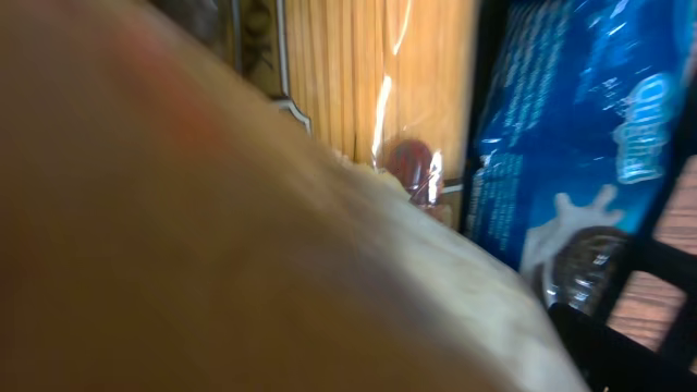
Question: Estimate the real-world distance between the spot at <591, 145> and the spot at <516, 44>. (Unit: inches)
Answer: About 1.4 in apart.

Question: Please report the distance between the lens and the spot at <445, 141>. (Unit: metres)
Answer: Around 0.100 m.

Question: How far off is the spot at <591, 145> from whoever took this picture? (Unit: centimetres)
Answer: Approximately 9.9 cm.

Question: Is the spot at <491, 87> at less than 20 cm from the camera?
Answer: Yes

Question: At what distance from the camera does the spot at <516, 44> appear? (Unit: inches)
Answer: About 3.9 in.

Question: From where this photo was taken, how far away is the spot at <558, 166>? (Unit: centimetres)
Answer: Around 10.3 cm.

